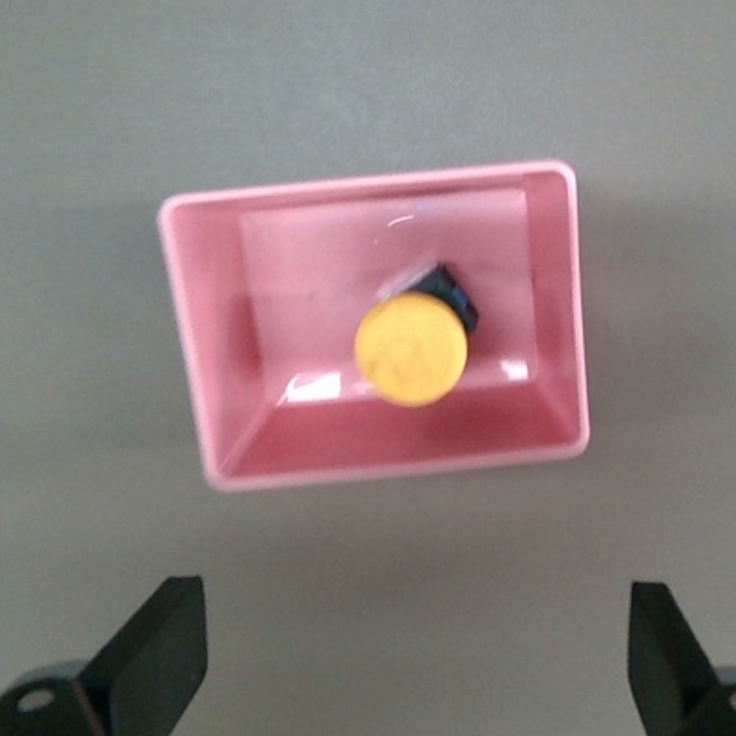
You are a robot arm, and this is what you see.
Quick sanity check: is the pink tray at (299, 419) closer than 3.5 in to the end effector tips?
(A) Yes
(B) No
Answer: B
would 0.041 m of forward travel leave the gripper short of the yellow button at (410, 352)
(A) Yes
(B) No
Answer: A
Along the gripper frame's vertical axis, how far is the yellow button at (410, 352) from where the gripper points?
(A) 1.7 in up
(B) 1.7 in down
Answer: A
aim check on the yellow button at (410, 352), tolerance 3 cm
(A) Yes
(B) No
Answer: B
